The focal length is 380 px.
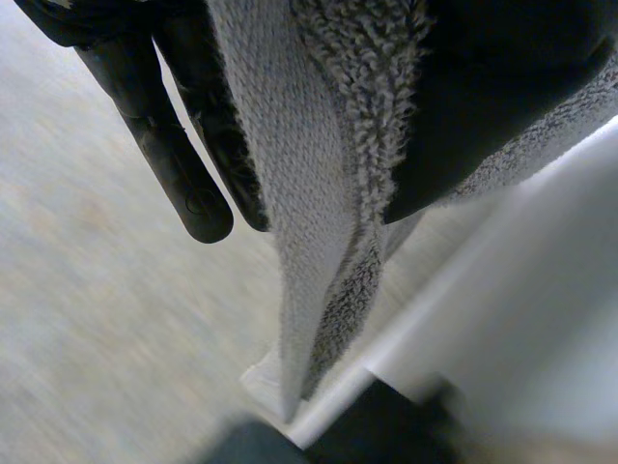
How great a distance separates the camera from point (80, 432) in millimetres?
473

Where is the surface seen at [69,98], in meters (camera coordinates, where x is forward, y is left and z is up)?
(0.520, 0.333, 0.190)

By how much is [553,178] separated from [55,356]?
0.733 meters

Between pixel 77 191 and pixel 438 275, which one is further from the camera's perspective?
pixel 438 275

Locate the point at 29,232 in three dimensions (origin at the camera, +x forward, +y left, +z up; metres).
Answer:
(0.489, 0.365, 0.004)

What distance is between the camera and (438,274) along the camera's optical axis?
23.53 inches

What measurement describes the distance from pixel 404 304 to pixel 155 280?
36.4 cm

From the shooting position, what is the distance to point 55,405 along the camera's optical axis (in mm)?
471

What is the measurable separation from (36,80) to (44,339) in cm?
34.8

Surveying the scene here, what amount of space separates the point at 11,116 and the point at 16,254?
186mm

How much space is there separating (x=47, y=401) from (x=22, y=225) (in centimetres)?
22.6

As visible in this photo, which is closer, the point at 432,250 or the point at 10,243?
the point at 10,243

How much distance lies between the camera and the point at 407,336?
1.618 ft

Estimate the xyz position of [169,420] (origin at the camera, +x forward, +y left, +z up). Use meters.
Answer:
(0.496, 0.185, -0.244)

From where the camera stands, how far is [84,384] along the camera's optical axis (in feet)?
1.577

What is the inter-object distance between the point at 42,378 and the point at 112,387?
0.272ft

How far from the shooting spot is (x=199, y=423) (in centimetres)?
50.3

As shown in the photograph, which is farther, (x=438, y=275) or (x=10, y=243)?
(x=438, y=275)

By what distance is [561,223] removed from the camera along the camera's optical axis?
1.460ft

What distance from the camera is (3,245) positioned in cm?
48.1

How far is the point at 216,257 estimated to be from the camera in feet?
1.753
